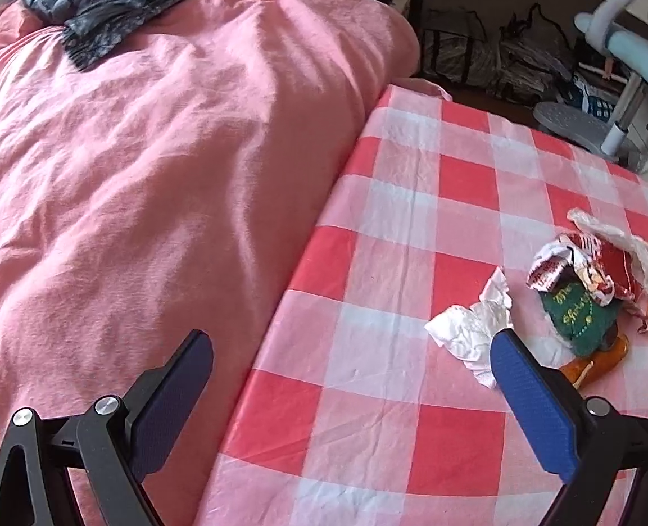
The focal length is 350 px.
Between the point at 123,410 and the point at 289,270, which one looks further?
the point at 289,270

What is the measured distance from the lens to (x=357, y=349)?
0.201 meters

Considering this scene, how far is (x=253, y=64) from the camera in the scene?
0.933 ft

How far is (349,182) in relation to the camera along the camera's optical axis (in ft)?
0.888

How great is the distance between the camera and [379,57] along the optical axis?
0.364 m

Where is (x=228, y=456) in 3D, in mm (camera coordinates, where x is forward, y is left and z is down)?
(164, 54, 106)

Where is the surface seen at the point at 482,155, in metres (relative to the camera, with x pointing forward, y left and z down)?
(0.298, -0.152, -0.103)

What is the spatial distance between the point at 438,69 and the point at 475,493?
1328mm

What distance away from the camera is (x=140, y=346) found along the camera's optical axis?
0.161 m

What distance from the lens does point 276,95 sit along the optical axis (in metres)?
0.261

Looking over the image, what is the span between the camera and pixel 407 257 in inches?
9.31

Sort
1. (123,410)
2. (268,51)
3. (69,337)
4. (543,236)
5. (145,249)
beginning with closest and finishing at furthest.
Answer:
(123,410), (69,337), (145,249), (543,236), (268,51)

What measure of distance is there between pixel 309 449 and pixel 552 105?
3.734ft

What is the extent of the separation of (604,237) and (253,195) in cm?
28.2

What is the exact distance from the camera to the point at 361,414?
0.180 metres

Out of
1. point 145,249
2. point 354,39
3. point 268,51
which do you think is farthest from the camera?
point 354,39

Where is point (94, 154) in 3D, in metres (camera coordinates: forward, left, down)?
(0.210, 0.174, -0.076)

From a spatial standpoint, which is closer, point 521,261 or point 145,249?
point 145,249

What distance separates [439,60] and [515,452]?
1297mm

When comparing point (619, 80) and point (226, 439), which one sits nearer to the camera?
point (226, 439)

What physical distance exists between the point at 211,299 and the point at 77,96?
0.259 meters

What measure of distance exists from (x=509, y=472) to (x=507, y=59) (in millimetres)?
1381

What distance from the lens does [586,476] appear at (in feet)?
0.141
